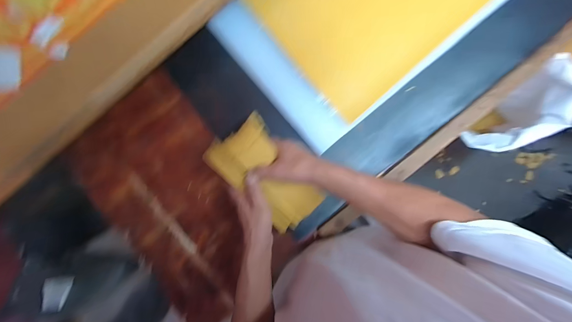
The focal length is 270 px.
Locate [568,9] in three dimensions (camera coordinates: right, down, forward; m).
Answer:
(0.594, -0.317, 0.576)

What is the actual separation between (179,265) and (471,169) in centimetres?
144.3

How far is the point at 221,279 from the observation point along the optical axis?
2.053 feet

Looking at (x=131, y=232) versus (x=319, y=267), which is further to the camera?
(x=131, y=232)

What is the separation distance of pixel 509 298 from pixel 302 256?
0.36 m

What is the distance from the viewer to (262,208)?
1.587ft

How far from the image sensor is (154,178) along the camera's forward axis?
640 mm

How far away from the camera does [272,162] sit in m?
0.50

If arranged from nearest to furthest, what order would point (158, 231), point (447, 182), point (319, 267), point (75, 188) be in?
point (319, 267) < point (158, 231) < point (75, 188) < point (447, 182)

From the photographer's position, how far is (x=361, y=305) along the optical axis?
30.3 cm

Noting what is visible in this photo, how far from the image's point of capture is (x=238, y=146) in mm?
517

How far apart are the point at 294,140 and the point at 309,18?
27.6 cm

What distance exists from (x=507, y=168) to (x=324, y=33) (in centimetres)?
132.3

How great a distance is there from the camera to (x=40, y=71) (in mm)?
427

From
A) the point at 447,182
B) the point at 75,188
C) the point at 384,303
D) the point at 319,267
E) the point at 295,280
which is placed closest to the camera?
the point at 384,303

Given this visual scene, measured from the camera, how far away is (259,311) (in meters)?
0.46

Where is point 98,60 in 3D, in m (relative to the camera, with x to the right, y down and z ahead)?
(-0.338, -0.181, 0.495)

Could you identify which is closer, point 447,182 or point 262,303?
point 262,303

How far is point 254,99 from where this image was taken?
61.3cm

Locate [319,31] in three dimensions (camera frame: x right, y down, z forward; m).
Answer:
(0.077, -0.296, 0.628)

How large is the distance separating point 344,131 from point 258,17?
0.30m

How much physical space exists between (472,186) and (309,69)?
1236mm

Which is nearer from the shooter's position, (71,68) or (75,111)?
(71,68)
